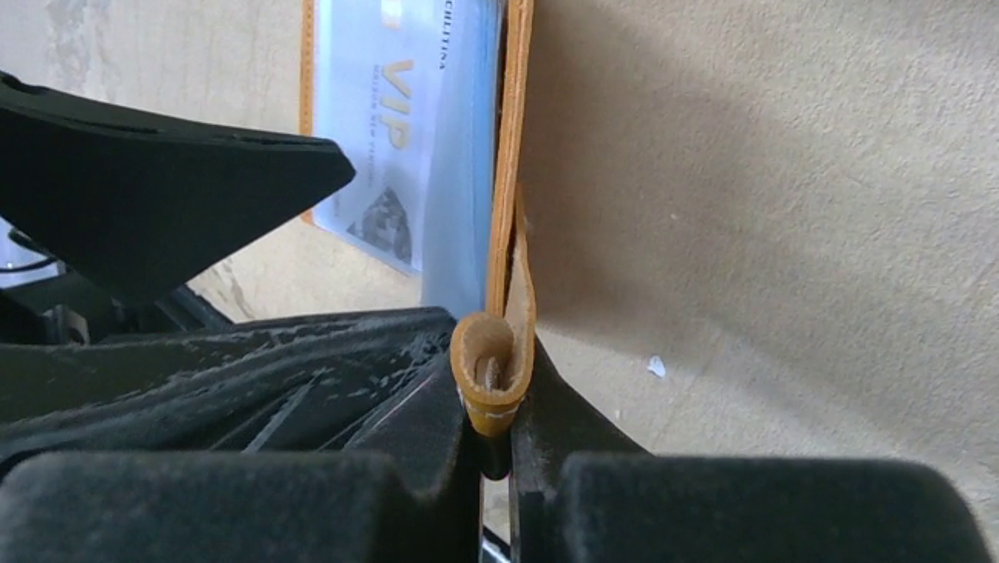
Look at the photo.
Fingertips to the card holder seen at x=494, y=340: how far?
Around 2.5 centimetres, I'd say.
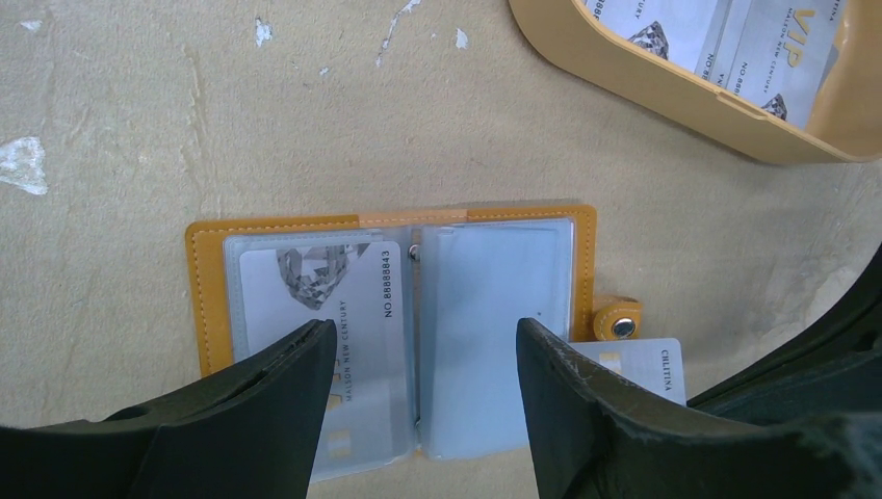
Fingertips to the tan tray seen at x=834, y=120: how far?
Around 22.5 centimetres, I'd say.
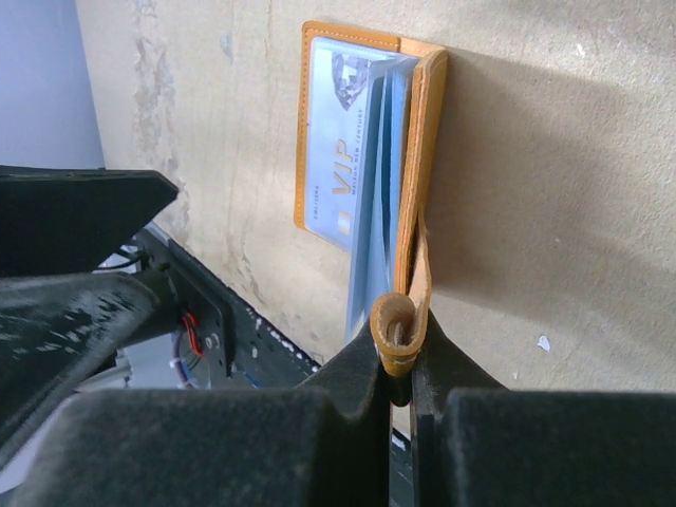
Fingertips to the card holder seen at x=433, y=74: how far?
Around 8.1 centimetres, I'd say.
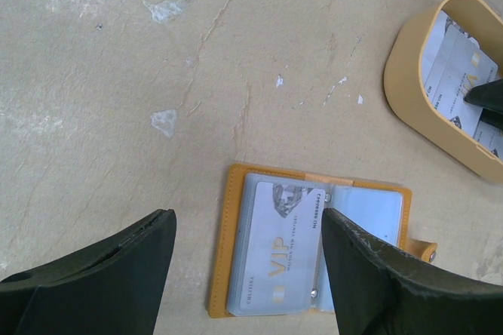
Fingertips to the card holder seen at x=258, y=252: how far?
Around 7.4 centimetres, I'd say.
